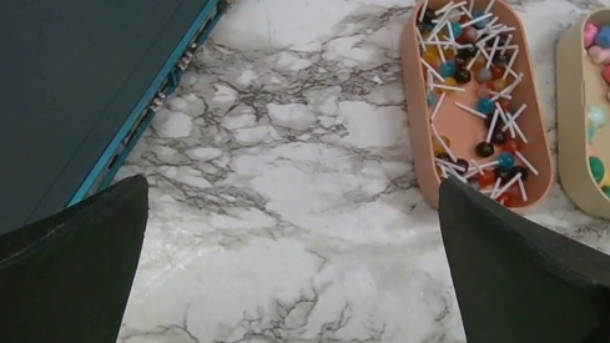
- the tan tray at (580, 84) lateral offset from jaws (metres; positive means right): 0.234
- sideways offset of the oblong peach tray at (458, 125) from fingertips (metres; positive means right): 0.130
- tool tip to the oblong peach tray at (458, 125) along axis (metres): 0.189
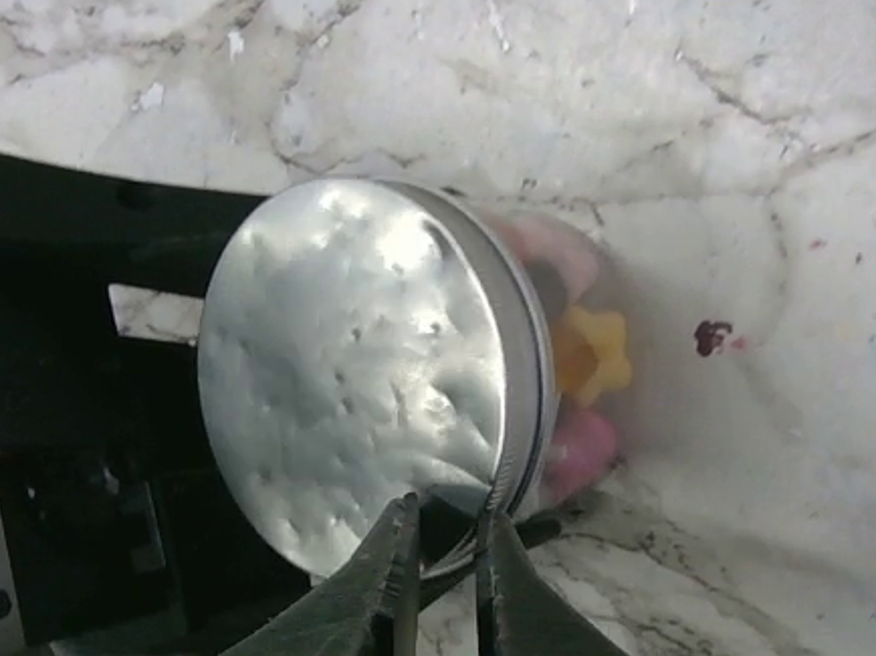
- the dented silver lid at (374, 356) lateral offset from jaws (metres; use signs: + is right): -0.016
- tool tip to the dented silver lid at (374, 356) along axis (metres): 0.028
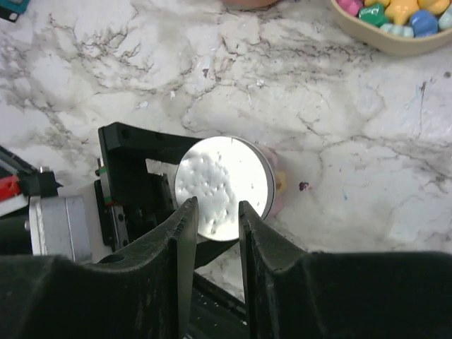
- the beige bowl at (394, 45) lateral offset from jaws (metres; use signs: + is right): 0.122
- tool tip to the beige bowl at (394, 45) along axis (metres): 0.108
